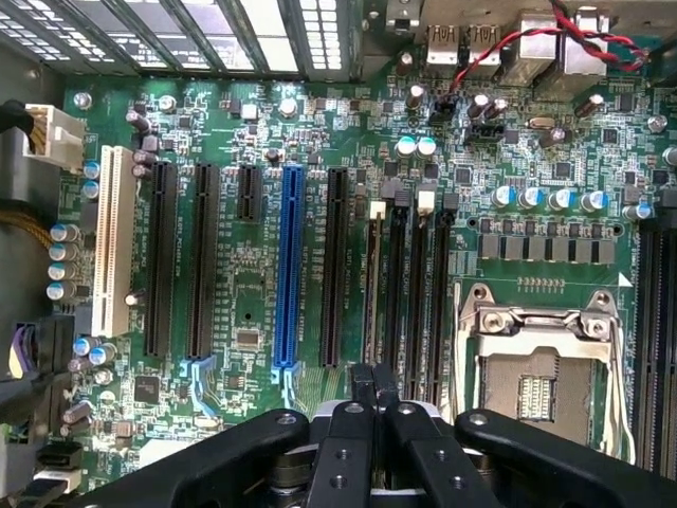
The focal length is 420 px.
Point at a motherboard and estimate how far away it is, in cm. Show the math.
Position in the image: (288, 233)
Opposite edges: (54, 284), (638, 263)
Size in pixels = √((638 - 54)² + (284 - 263)²) = 584 px
Real size ≈ 26.9 cm
Distance = focal length · real size / size in pixels = 420 · 26.9 / 584 = 19.3 cm
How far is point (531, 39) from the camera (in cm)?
16.4
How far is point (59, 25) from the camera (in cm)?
15.8
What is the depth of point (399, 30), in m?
0.171
